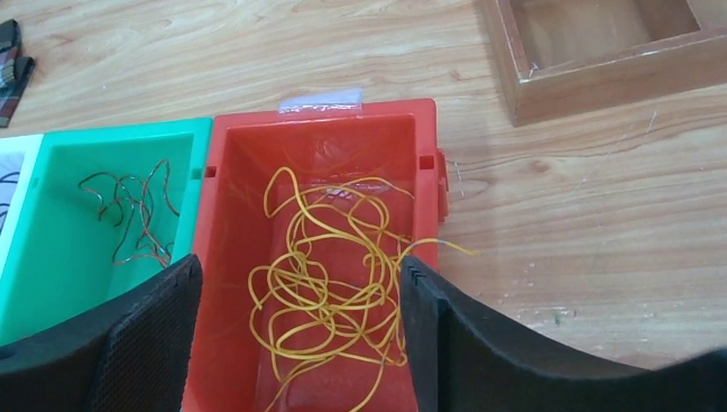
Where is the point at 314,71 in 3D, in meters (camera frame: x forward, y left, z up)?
(0.355, 0.037, 0.100)

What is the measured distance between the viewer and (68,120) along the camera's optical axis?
0.395m

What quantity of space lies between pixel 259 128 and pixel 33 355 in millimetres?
194

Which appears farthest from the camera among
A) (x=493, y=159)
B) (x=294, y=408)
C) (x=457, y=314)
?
(x=493, y=159)

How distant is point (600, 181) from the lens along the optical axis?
28.5 cm

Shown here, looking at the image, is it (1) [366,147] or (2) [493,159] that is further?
(2) [493,159]

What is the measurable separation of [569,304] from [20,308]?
30.5cm

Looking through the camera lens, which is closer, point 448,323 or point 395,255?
point 448,323

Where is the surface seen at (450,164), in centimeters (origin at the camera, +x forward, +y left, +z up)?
(30.7, -5.3, 2.6)

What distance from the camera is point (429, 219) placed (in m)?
0.216

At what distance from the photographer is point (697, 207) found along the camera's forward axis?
0.270 m

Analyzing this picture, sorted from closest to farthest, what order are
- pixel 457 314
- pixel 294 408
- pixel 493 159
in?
pixel 457 314 < pixel 294 408 < pixel 493 159

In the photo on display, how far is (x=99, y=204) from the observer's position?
317mm

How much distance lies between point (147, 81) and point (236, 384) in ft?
0.873

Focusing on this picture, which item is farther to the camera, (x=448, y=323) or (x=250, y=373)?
(x=250, y=373)

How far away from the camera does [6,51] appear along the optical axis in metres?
0.432

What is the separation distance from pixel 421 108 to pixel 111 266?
24.4 centimetres

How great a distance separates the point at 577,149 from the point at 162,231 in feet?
0.902

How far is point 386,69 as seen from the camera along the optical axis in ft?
1.122

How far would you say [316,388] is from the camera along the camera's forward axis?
0.895ft

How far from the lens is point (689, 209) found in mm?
270

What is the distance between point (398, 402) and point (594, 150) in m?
0.182

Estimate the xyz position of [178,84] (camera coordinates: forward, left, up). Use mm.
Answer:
(380, 150, 99)
